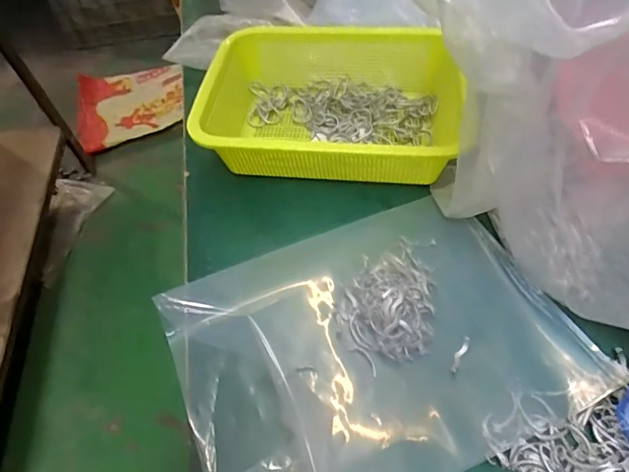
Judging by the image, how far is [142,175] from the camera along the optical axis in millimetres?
1494

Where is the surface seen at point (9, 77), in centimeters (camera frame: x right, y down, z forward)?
(-111.6, -58.0, 167.3)

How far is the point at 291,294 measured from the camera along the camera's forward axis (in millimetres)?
396

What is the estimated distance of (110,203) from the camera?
4.741ft

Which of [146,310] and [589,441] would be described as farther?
[146,310]

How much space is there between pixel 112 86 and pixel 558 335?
180.1 cm

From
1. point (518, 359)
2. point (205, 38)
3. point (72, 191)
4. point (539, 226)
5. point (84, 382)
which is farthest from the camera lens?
point (72, 191)

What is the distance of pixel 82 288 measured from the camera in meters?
1.245

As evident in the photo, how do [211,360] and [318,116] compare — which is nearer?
[211,360]

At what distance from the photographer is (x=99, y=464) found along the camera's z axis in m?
1.022

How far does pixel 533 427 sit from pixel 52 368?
1.191m

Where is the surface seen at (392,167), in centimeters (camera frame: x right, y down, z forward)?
(7.2, -6.3, 41.9)

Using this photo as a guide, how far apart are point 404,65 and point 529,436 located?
38.8 cm

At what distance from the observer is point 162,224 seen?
1423 millimetres

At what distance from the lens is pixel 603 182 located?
40.2 cm

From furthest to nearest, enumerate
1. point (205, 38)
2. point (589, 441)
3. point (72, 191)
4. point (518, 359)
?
point (72, 191) → point (205, 38) → point (518, 359) → point (589, 441)

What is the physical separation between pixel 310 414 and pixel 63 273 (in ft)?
3.750

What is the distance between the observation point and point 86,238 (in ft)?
4.438

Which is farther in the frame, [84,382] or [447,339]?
[84,382]

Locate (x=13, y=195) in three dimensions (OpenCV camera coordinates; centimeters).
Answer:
(-80.8, -10.9, 122.5)

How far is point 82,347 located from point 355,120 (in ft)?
3.385

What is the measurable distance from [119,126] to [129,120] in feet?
0.126

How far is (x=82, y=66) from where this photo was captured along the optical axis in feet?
6.432
